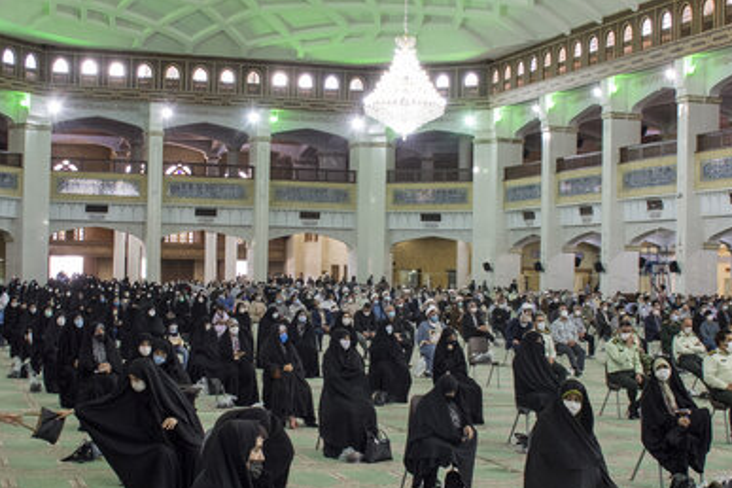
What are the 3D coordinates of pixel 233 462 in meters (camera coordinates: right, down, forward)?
(-0.45, 0.74, 3.62)

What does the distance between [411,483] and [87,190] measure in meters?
26.3

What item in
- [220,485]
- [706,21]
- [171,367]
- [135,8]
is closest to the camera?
[220,485]

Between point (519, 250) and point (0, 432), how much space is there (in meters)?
24.5

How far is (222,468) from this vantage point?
3.59m

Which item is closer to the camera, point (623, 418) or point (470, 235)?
point (623, 418)

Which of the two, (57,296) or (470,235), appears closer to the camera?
(57,296)

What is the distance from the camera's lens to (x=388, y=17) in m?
32.3

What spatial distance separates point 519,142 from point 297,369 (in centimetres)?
2388

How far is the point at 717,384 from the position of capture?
9.50 metres

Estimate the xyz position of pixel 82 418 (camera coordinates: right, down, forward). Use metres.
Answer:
(-1.81, 1.12, 6.80)

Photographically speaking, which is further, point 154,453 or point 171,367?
point 171,367

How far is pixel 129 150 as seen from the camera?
3953cm

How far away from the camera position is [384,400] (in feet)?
40.4

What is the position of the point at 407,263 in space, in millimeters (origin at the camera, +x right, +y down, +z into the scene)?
(1522, 733, 39610)

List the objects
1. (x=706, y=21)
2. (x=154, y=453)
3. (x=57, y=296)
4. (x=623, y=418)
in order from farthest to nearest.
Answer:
1. (x=706, y=21)
2. (x=57, y=296)
3. (x=623, y=418)
4. (x=154, y=453)

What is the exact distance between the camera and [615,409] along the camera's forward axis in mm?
12063

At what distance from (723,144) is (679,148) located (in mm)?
1243

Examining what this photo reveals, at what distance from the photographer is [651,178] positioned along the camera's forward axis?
2639cm

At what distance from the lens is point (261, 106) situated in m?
33.8

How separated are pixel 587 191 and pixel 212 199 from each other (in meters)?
11.6

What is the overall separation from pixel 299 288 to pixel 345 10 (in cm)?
974

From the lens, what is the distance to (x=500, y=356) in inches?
732
